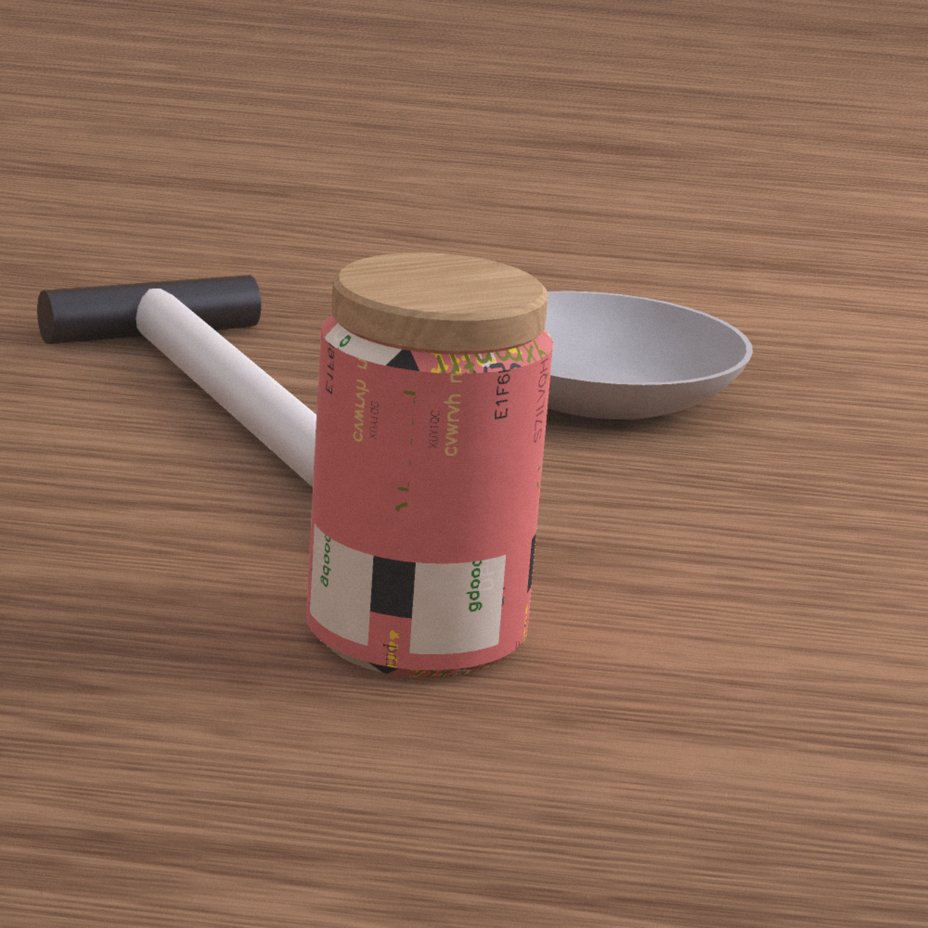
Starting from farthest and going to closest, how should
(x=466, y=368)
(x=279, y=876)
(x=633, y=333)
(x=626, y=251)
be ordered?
(x=626, y=251)
(x=633, y=333)
(x=466, y=368)
(x=279, y=876)

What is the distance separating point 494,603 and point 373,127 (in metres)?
0.86

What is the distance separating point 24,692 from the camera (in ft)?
2.75

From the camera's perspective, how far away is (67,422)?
1.09 meters

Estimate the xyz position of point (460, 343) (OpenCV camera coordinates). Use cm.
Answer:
(-0.1, -4.1, 82.4)

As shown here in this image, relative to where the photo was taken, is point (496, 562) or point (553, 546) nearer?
point (496, 562)

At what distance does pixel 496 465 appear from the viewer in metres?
0.84

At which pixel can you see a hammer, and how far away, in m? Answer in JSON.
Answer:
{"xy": [192, 347], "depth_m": 1.137}

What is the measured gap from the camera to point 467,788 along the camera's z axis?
2.617 feet

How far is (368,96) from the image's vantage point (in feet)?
5.80

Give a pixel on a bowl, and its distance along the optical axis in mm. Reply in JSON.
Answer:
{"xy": [637, 354], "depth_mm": 1214}

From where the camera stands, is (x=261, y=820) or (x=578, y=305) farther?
(x=578, y=305)

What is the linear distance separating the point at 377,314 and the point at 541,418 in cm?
7.5

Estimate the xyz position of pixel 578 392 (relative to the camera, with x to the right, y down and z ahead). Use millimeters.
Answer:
(53, -33, 1104)

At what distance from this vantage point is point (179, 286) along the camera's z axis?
47.64 inches

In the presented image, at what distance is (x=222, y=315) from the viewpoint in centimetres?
121.8

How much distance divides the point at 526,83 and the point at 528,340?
1039 mm

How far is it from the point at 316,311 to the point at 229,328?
0.199 ft

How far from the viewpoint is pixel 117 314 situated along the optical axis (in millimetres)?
1191
